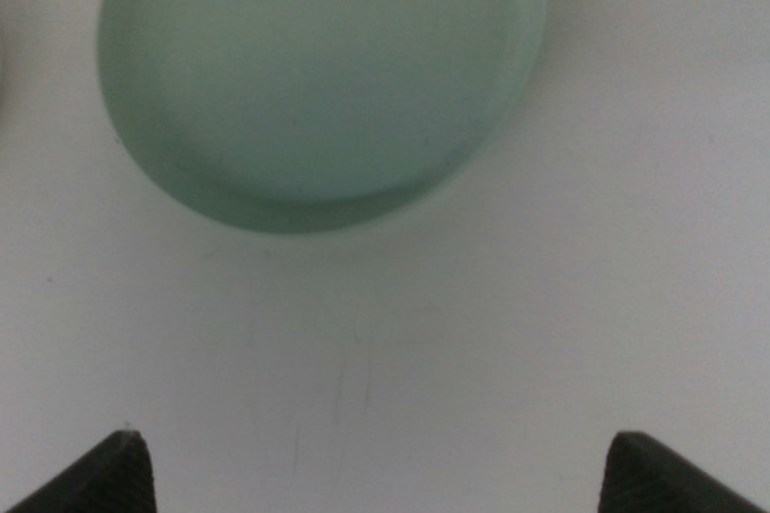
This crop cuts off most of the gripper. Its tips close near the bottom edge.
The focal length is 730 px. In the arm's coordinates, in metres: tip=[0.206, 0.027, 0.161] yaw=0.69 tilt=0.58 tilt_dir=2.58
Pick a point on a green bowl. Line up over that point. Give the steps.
Green bowl: pixel (300, 108)
Where the gripper would land: (438, 468)
Offset right in the image ≈ -0.052 m
Offset up in the image ≈ 0.144 m
Image right, in the arm's axes = (cos(yaw), sin(yaw)) = (cos(0.69), sin(0.69)) = (0.771, 0.637)
Image up, in the arm's axes = (-sin(yaw), cos(yaw)) = (-0.637, 0.771)
Move = offset right × image right + offset up × image up = -0.052 × (0.771, 0.637) + 0.144 × (-0.637, 0.771) = (-0.132, 0.078) m
Target = tip + move = (0.206, 0.027) + (-0.132, 0.078) = (0.074, 0.105) m
Length of the move = √((-0.132)² + 0.078²) = 0.153 m
Lined up to begin with (within 0.02 m)? 0.153 ≥ 0.02, so no
